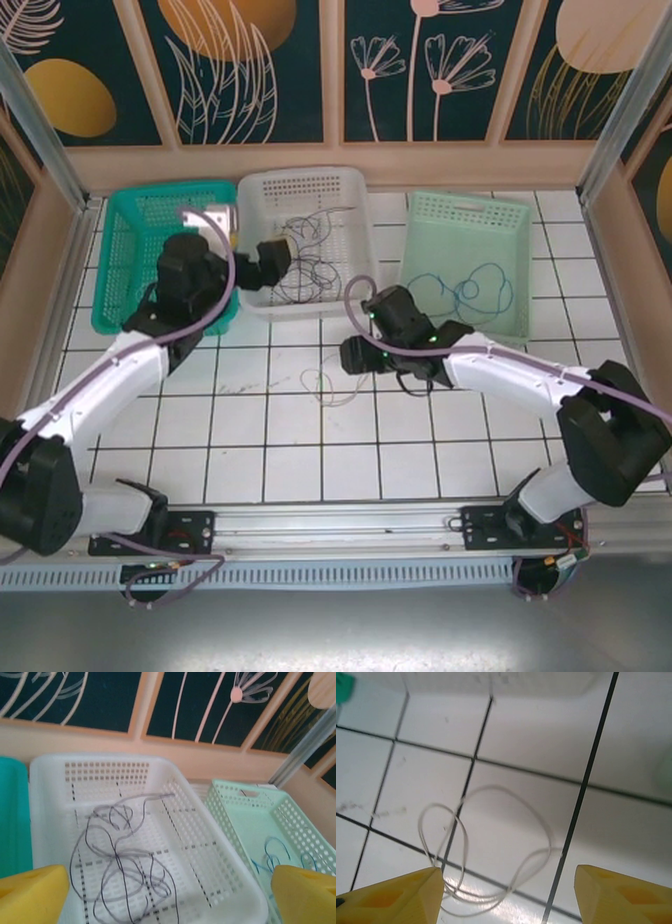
Of the white basket at [46, 766] and the surface at [126, 826], which lies nearer to the camera? Answer: Going with the white basket at [46, 766].
Distance between the surface at [233, 754] and the white basket at [46, 766] please
Give it in cm. Answer: Roughly 50.7 cm.
Not the pixel distance, the real one: how far is the surface at [312, 791] from the surface at [126, 826]? Give it in cm. Answer: About 66.6 cm.
